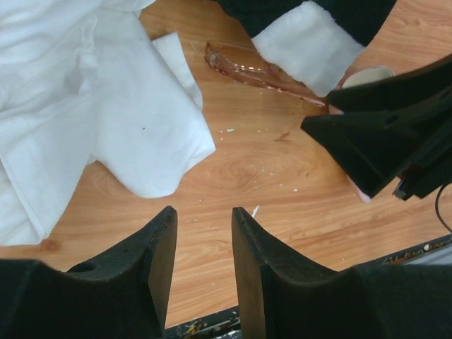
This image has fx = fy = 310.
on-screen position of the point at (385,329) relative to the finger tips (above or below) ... below
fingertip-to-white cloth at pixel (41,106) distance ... 4.8 inches
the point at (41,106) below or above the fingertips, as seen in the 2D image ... above
